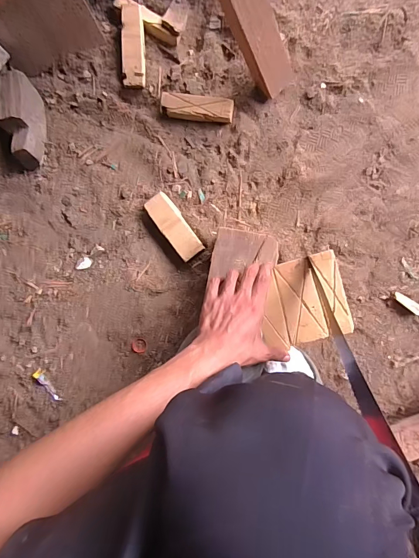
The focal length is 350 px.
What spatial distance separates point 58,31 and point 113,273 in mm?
411

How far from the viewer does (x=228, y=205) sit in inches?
25.09

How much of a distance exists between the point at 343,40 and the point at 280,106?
147mm

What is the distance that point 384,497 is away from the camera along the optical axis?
0.514 ft

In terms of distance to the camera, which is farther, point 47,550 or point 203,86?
point 203,86

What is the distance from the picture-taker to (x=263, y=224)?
25.01 inches

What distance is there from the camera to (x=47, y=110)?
0.657 metres

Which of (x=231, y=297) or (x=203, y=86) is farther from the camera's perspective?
(x=203, y=86)

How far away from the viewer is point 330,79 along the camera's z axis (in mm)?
612

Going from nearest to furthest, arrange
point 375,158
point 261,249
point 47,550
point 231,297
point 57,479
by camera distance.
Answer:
point 47,550, point 57,479, point 231,297, point 261,249, point 375,158

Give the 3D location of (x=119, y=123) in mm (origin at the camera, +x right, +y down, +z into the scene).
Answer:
(-161, -282, 652)

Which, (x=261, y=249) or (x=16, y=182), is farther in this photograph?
(x=16, y=182)

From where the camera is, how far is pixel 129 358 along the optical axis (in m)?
0.649

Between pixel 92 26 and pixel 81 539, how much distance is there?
0.719 m

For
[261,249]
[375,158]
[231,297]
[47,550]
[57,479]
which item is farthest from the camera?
[375,158]

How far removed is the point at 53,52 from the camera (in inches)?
25.04

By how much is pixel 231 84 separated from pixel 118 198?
287 mm

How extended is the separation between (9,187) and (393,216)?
0.688m

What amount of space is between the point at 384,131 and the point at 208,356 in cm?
50.2

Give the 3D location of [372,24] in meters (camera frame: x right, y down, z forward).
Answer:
(0.277, -0.429, 0.600)

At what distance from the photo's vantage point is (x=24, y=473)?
0.273 m

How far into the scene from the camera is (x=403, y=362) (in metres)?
0.603

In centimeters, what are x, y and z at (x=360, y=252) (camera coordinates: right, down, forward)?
(26.9, -4.6, 61.7)
